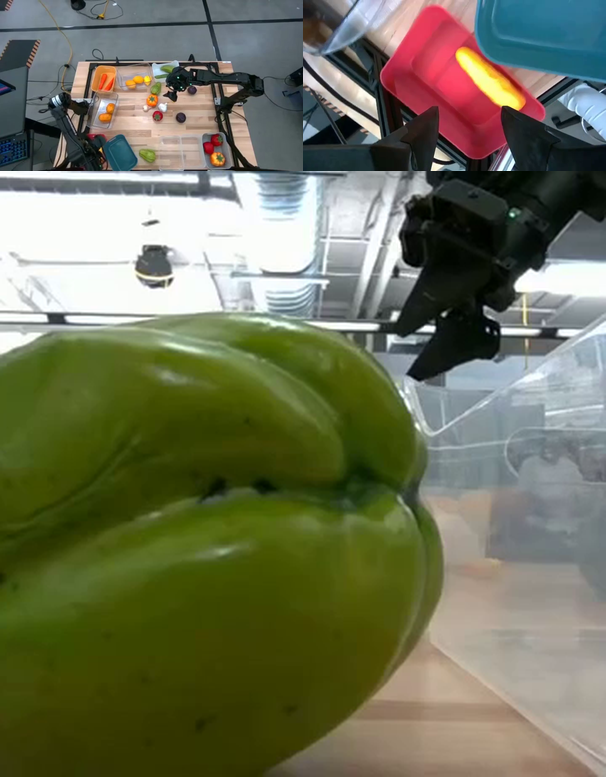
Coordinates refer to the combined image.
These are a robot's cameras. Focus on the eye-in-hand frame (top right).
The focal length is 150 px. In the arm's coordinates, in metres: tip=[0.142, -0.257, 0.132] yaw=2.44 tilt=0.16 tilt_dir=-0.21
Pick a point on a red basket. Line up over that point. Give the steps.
Red basket: pixel (421, 90)
Spot straight below the gripper: (474, 68)
Gap right in the image ≈ -0.089 m
Gap up in the image ≈ -0.051 m
Image right, in the arm's axes = (cos(yaw), sin(yaw)) = (cos(2.44), sin(2.44)) = (-0.764, 0.645)
Image up, in the arm's axes = (-sin(yaw), cos(yaw)) = (-0.645, -0.764)
Move = gap right × image right + gap up × image up = -0.089 × (-0.764, 0.645) + (-0.051) × (-0.645, -0.764) = (0.101, -0.018) m
New position = tip + move = (0.142, -0.257) + (0.101, -0.018) = (0.243, -0.275) m
Length of the move = √(0.101² + (-0.018)²) = 0.103 m
Lined up to begin with (within 0.02 m)? 0.103 ≥ 0.02, so no
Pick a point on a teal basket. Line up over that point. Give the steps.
Teal basket: pixel (549, 33)
Spot straight below the gripper: (474, 68)
Gap right in the image ≈ 0.097 m
Gap up in the image ≈ 0.044 m
Image right, in the arm's axes = (cos(yaw), sin(yaw)) = (cos(2.44), sin(2.44)) = (-0.764, 0.645)
Image up, in the arm's axes = (-sin(yaw), cos(yaw)) = (-0.645, -0.764)
Move = gap right × image right + gap up × image up = 0.097 × (-0.764, 0.645) + 0.044 × (-0.645, -0.764) = (-0.102, 0.029) m
New position = tip + move = (0.142, -0.257) + (-0.102, 0.029) = (0.040, -0.228) m
Length of the move = √((-0.102)² + 0.029²) = 0.106 m
Lined up to begin with (within 0.02 m)? 0.106 ≥ 0.02, so no
